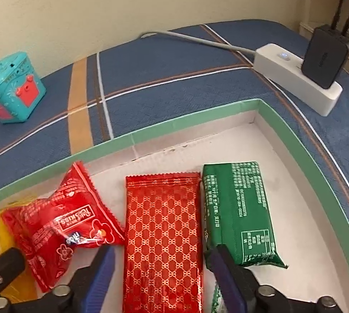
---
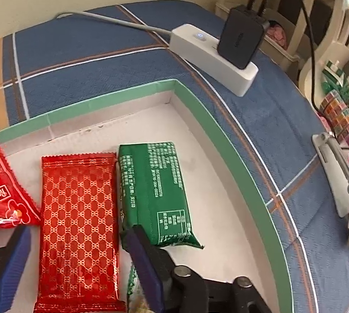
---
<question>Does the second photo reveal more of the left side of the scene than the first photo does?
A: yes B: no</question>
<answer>B</answer>
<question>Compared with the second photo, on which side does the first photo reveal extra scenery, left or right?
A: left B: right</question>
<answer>A</answer>
